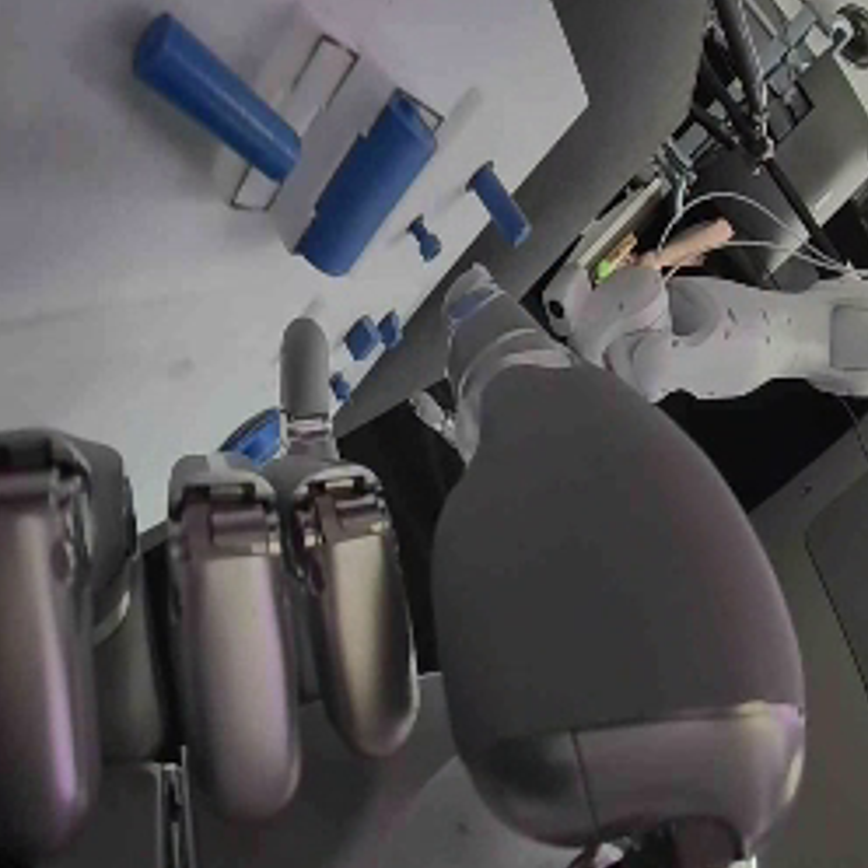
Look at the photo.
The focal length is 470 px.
Q: If the arms must not cross, with one working from the image's left and the other from its right, which object goes to the left arm, the thick blue cylinder at (379, 173) or the small blue cylinder at (173, 61)?
A) the small blue cylinder
B) the thick blue cylinder
A: A)
Q: Suppose a toy car drives from the small blue cylinder at (173, 61) straight to the photo's right side. Does it have to cross the middle of the photo?
A) yes
B) no
A: A)
